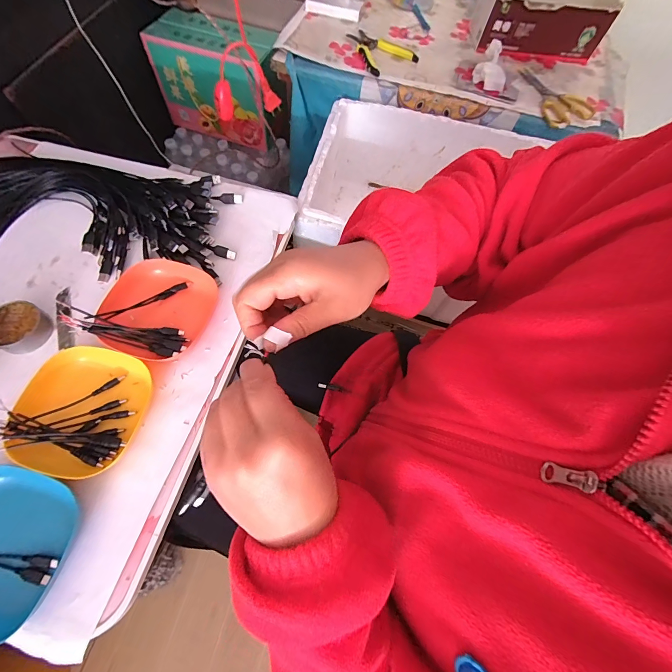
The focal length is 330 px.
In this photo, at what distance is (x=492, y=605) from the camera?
0.177 meters

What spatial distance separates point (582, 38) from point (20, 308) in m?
1.146

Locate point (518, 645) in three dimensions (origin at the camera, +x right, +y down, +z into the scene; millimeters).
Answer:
(84, 142, 161)

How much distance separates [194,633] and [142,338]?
2.540ft

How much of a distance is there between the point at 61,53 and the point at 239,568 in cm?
94.0

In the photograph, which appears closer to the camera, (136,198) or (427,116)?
(136,198)

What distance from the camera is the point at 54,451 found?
352 mm

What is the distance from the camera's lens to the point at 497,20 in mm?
692

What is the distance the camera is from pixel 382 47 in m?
0.709

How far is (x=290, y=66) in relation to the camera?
67.9cm

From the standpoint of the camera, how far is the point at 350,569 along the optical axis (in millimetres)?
203

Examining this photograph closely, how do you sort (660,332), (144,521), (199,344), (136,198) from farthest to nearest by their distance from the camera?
(136,198), (199,344), (144,521), (660,332)

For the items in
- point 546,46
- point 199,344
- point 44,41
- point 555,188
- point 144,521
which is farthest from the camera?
point 546,46

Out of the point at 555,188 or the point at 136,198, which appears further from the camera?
the point at 136,198

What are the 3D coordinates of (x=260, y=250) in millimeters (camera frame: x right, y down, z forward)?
(-118, -132, 508)

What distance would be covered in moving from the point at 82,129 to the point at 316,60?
525 millimetres

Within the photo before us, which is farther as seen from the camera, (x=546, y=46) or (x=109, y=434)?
(x=546, y=46)

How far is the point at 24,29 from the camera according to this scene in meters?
0.564

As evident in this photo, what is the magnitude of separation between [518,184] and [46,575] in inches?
22.66

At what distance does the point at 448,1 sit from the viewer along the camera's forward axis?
0.833 m

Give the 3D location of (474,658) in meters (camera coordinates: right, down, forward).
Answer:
(0.069, 0.163, 0.176)

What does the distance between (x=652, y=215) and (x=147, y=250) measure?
1.759ft

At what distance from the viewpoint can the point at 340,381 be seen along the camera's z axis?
46.7 cm
